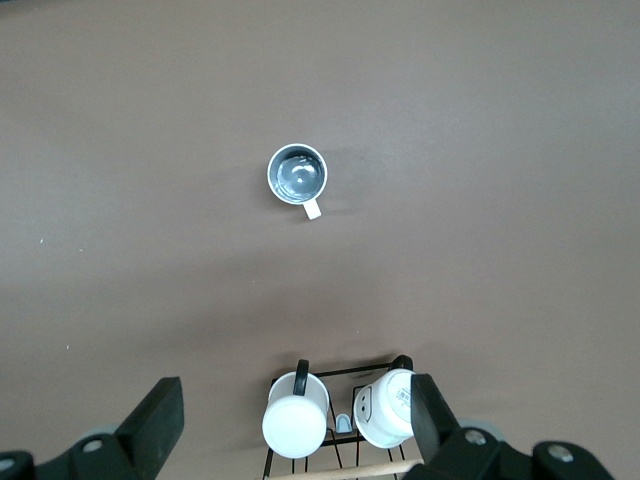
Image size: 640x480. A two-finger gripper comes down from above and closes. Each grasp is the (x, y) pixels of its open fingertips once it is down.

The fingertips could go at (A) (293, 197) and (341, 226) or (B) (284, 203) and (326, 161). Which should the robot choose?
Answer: B

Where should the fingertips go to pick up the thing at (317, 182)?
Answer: [[268, 188], [313, 146]]

